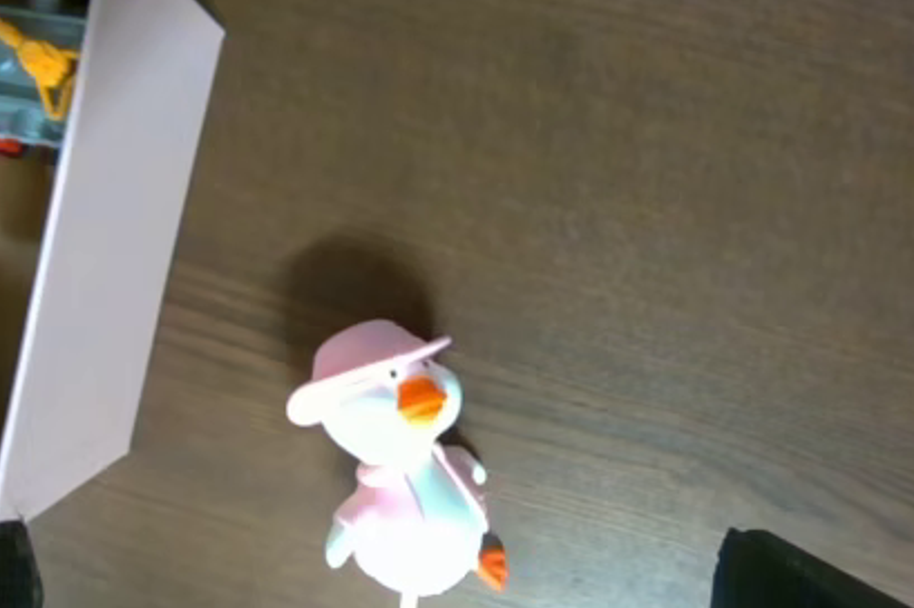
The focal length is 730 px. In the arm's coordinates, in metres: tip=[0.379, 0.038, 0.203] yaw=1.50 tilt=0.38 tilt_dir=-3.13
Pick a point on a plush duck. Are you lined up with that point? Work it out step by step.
Plush duck: pixel (381, 396)
Spot straight below the gripper: (405, 373)
Gap right in the picture ≈ -0.008 m
Gap up in the picture ≈ -0.009 m
Picture right, in the arm's axes = (cos(yaw), sin(yaw)) = (cos(1.50), sin(1.50)) = (0.071, 0.997)
Picture up, in the arm's axes = (-sin(yaw), cos(yaw)) = (-0.997, 0.071)
Move = gap right × picture right + gap up × picture up = -0.008 × (0.071, 0.997) + (-0.009) × (-0.997, 0.071) = (0.008, -0.009) m
New position = tip + move = (0.379, 0.038) + (0.008, -0.009) = (0.387, 0.029) m
Length of the move = √(0.008² + (-0.009)²) = 0.012 m
Lined up (within 0.02 m)? 0.012 < 0.02, so yes
